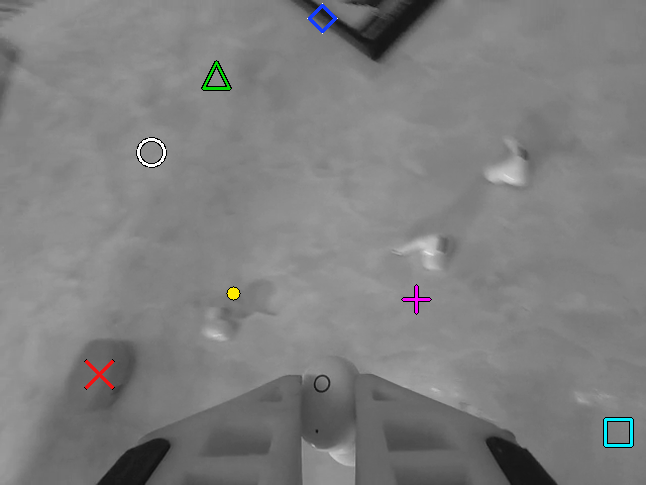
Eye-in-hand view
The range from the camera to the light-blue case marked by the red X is 30.0 centimeters.
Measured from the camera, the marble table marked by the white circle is 39.3 centimeters away.
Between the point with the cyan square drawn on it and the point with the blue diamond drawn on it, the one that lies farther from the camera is the point with the blue diamond drawn on it.
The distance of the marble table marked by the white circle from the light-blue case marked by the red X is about 21.3 centimeters.
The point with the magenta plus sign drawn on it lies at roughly 23.3 centimeters from the camera.
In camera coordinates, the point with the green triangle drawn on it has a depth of 38.2 centimeters.
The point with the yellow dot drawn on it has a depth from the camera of 29.5 centimeters.
